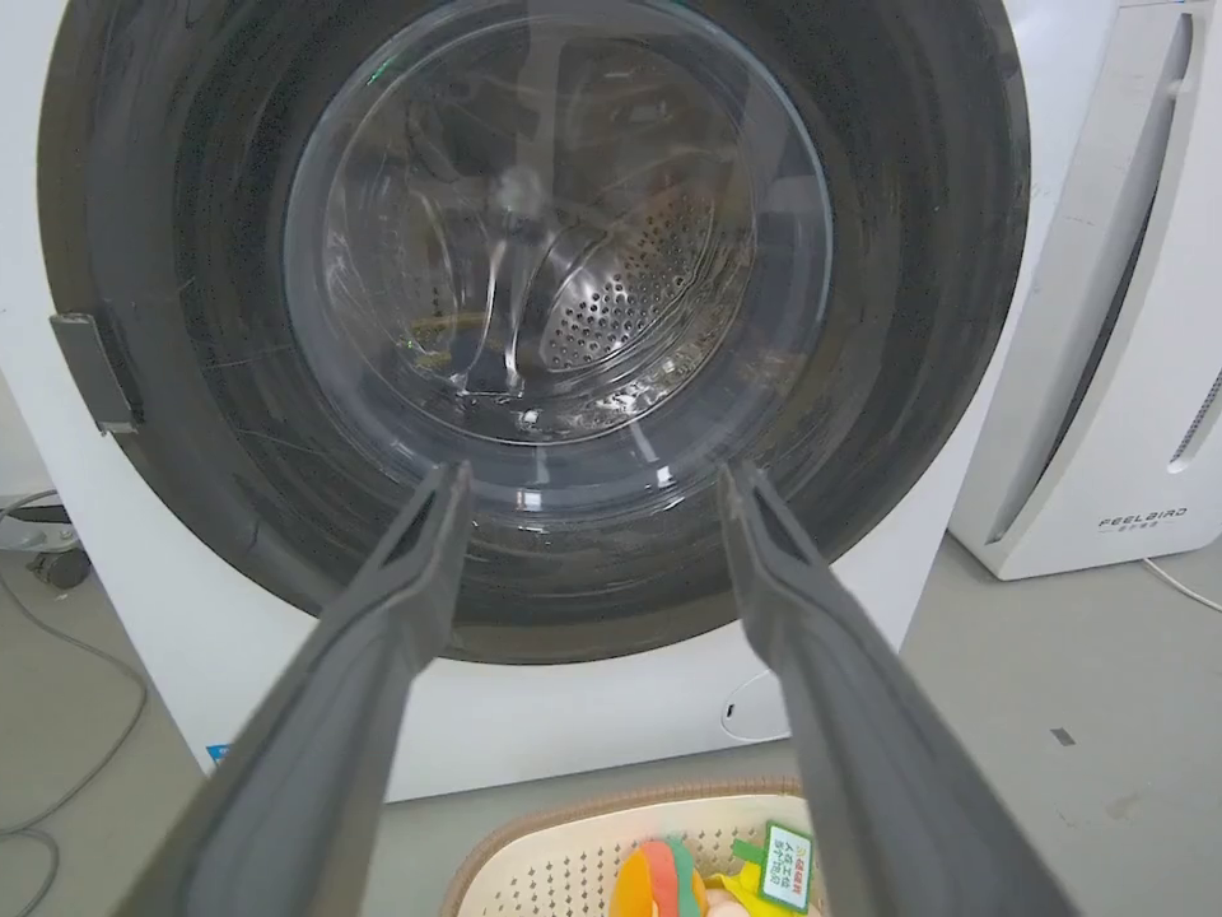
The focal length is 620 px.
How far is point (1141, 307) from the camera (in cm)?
61.5
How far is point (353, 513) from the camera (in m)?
0.381
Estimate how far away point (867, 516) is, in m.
0.414
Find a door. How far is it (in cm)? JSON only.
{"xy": [919, 255], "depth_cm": 34.3}
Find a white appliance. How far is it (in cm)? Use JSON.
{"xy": [1200, 317], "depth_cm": 63.2}
